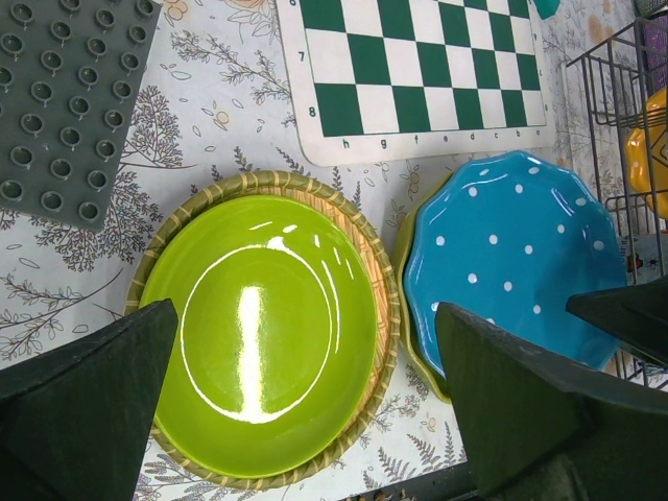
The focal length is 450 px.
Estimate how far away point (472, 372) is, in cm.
11.5
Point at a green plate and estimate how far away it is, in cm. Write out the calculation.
Pixel: (261, 276)
Edges: (243, 198), (279, 473)
Size in the image = sqrt((279 - 243)**2 + (473 - 198)**2) = 277 px
True size ~ 14.9 cm
Depth = focal length * true size / size in the image = 450 * 14.9 / 277 = 24.2 cm
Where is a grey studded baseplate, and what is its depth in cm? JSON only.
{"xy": [2, 78], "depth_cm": 19.8}
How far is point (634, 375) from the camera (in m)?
0.512
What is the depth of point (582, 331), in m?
0.362
